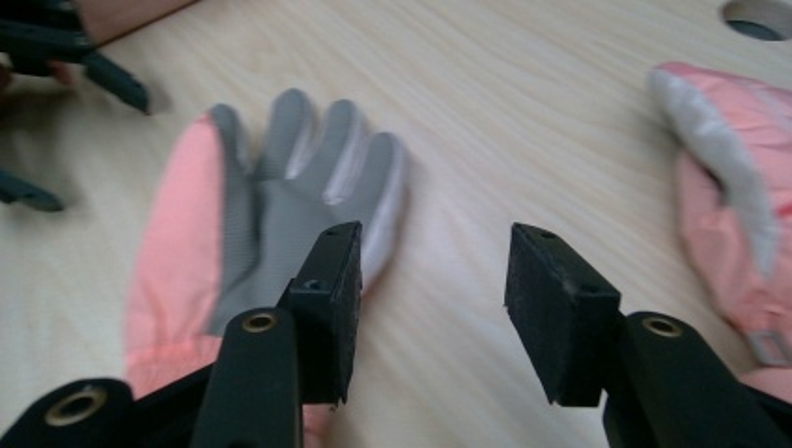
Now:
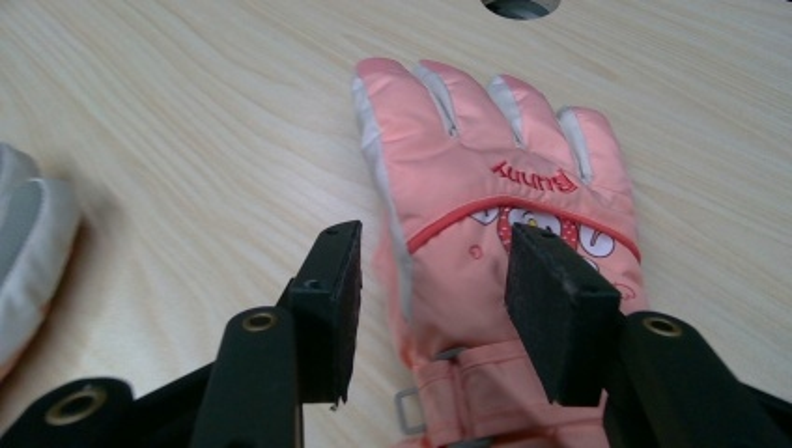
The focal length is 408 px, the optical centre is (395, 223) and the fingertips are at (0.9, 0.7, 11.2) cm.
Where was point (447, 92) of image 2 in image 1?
[765, 95]
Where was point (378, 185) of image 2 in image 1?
[732, 163]
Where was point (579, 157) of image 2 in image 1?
out of view
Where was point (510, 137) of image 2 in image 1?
out of view
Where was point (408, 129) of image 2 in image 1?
[759, 120]
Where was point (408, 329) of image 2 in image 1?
[764, 281]
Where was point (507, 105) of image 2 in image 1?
out of view
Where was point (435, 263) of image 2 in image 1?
out of view
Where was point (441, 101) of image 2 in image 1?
[767, 102]
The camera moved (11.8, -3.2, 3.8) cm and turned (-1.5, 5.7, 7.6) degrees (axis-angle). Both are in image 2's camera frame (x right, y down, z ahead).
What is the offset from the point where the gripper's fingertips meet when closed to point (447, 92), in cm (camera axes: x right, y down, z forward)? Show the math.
Match in image 1: (765, 95)
Lens distortion: small
Without the rotation = (765, 95) rotated by (1.5, -5.7, -7.6) degrees = (681, 51)
Parallax in x = 681 - 447 = 234 px
Pixels from centre = 681 - 395 = 286 px
Depth = (focal length * move right - pixels from centre * move ahead) / parallax = (408 * 11.8 - 286 * 3.8) / 234 = (4814.4 - 1086.8) / 234 = 3727.6 / 234 = 15.9 cm
Right of the camera = (x - centre x) * depth / focal length = (447 - 395) * 15.9 / 408 = 2.0 cm
Down from the camera = (y - centre y) * depth / focal length = (92 - 223) * 15.9 / 408 = -5.1 cm
From the fingertips = (right, down, depth) - fingertips = (2.0, -5.1, 15.9) - (0.9, 0.7, 11.2) = (1.1, -5.8, 4.7) cm
Between the fingers? no
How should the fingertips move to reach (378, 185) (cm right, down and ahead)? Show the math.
Match in image 1: (732, 163)
Lens distortion: small
Without the rotation = (732, 163) rotated by (1.5, -5.7, -7.6) degrees = (660, 118)
Parallax in x = 660 - 378 = 282 px
Pixels from centre = 660 - 395 = 265 px
Depth = (focal length * move right - pixels from centre * move ahead) / parallax = (408 * 11.8 - 265 * 3.8) / 282 = (4814.4 - 1007) / 282 = 3807.4 / 282 = 13.5 cm
Right of the camera = (x - centre x) * depth / focal length = (378 - 395) * 13.5 / 408 = -0.6 cm
Down from the camera = (y - centre y) * depth / focal length = (185 - 223) * 13.5 / 408 = -1.3 cm
From the fingertips = (right, down, depth) - fingertips = (-0.6, -1.3, 13.5) - (0.9, 0.7, 11.2) = (-1.5, -2.0, 2.3) cm
Between the fingers? no
